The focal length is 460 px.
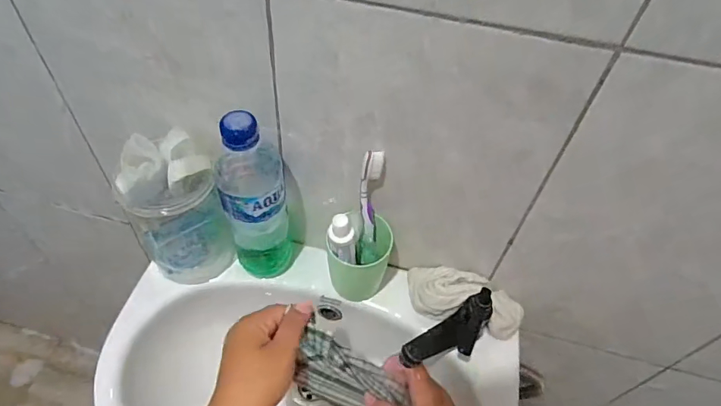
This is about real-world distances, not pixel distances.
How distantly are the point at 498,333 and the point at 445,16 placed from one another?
0.34 metres

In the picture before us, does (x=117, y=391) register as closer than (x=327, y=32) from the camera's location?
No

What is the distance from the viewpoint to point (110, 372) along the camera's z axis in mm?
471

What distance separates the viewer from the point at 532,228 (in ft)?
1.49

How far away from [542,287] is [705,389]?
34.0 centimetres

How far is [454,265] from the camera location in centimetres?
53.7

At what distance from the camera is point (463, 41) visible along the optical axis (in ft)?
1.07

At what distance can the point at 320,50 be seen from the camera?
1.181ft

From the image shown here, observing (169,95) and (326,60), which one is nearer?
(326,60)

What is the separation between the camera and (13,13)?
41.6 cm

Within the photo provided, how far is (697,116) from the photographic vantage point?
0.33 meters

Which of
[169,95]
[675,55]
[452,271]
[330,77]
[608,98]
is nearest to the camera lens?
[675,55]

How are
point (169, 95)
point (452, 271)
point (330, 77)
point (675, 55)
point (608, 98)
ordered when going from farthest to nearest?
1. point (452, 271)
2. point (169, 95)
3. point (330, 77)
4. point (608, 98)
5. point (675, 55)

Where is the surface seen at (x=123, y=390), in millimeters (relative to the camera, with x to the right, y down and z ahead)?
(-245, 193, 468)

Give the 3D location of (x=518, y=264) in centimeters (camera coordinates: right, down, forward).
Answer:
(17.1, 6.7, 50.3)

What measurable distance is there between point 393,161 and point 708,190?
0.845ft

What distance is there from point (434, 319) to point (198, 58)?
361 mm

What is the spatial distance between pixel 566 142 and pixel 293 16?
0.24 meters

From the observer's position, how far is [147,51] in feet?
1.35

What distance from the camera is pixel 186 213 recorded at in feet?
1.51

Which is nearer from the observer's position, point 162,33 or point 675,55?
point 675,55

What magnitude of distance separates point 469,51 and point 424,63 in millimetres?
35

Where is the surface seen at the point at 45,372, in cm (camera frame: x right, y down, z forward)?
(-81.6, 43.8, 117.0)
